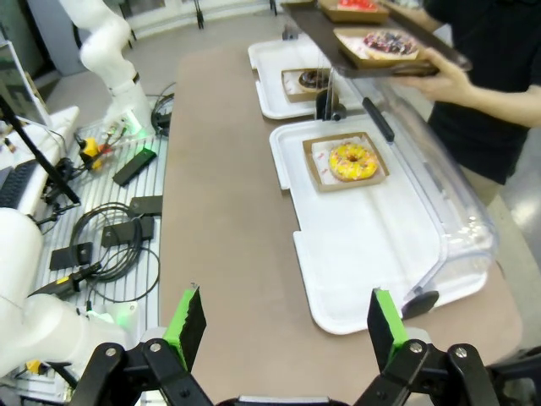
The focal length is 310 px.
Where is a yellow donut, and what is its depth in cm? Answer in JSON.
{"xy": [352, 161], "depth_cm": 58.5}
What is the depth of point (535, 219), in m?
1.410
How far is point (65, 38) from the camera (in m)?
2.929
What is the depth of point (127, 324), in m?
0.598
